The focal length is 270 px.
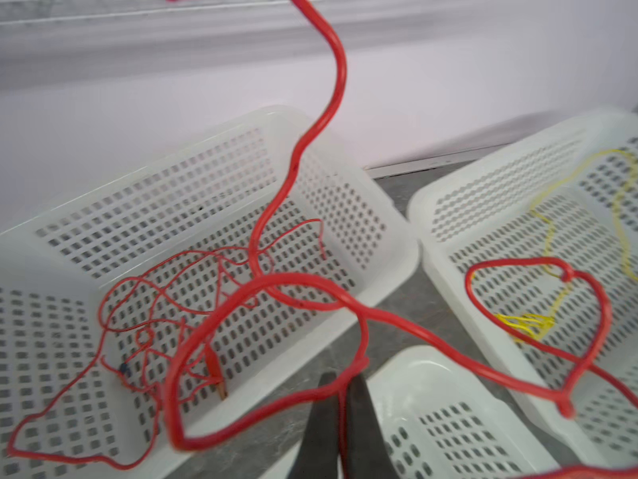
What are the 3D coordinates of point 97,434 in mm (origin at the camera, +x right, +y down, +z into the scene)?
(-192, 158, 249)

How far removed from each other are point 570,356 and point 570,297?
71 mm

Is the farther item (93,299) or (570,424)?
(93,299)

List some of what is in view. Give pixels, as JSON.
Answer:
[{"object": "kinked red cable", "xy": [341, 75]}]

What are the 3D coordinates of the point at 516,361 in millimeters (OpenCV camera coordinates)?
(146, 84, 189)

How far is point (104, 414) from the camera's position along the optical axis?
0.880ft

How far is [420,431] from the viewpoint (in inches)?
9.90

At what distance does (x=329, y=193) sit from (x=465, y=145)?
295 millimetres

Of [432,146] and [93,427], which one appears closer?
[93,427]

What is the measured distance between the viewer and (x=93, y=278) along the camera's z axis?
33.6 centimetres

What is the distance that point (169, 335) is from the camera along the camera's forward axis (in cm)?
31.3

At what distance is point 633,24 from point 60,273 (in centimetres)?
77.1

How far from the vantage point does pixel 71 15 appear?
24.6cm

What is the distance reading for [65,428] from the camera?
235 millimetres

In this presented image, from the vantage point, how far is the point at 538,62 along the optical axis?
0.352m

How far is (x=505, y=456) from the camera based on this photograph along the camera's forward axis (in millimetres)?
177

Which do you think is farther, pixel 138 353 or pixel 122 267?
pixel 122 267

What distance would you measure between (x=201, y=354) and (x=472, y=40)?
1.533ft
